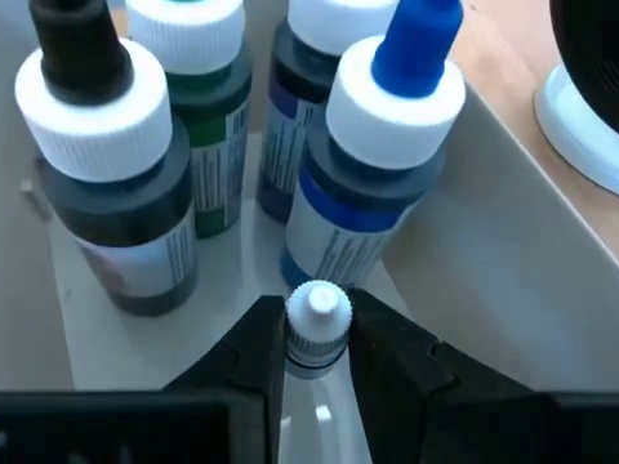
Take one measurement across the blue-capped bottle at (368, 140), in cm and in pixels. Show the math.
Physical size ≈ 3.2 cm
Edge pixels: (314, 123), (443, 165)
Apparent size = √((443 - 314)² + (165 - 123)²) = 136 px
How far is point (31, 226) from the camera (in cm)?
14.8
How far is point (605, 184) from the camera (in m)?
0.206
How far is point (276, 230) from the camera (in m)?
0.175
